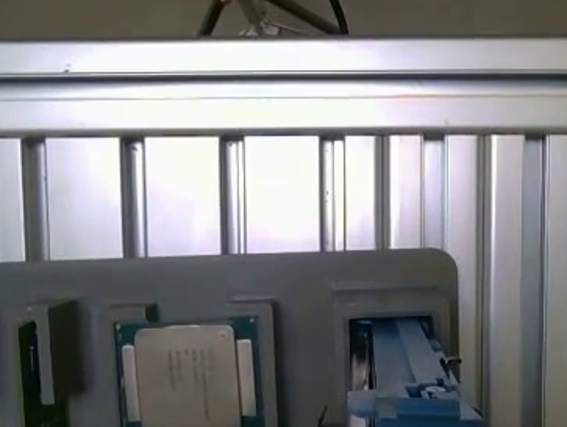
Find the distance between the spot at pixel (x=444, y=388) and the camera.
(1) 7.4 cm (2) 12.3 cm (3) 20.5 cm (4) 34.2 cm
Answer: (2)
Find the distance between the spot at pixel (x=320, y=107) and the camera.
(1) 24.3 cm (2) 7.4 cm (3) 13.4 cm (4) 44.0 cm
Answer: (1)
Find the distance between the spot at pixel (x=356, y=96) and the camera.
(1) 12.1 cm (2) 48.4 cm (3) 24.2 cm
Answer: (3)
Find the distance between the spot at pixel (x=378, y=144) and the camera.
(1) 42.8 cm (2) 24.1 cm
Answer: (2)
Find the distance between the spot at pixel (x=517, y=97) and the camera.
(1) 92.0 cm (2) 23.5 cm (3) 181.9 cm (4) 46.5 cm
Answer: (2)
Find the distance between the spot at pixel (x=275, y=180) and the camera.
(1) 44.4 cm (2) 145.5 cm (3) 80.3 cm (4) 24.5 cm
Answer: (4)
